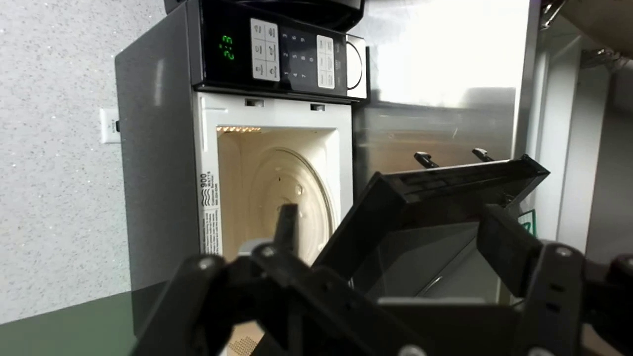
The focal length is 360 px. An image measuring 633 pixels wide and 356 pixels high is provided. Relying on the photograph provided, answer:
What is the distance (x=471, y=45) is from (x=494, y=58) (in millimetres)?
34

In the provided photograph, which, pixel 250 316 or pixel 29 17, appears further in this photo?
pixel 29 17

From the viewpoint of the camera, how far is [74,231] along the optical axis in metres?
0.764

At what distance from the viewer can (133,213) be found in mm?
580

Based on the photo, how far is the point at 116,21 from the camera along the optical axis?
2.527 ft

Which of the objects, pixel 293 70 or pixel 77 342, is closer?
pixel 293 70

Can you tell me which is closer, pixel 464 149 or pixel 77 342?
pixel 464 149

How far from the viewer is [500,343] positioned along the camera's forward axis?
0.082 meters

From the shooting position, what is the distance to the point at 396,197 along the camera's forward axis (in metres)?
0.206

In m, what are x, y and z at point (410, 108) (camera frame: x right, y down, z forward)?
(0.127, -0.099, 0.509)

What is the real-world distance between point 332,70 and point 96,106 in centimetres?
55.9

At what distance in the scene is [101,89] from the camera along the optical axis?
2.513 ft

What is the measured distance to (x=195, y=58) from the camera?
38.4 cm

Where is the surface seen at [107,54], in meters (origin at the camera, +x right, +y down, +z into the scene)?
(-0.447, -0.264, 0.766)

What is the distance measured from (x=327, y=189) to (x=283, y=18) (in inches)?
9.94

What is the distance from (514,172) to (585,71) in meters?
0.653

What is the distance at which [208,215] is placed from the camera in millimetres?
406

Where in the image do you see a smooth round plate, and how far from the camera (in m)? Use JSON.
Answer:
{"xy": [301, 178], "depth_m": 0.601}
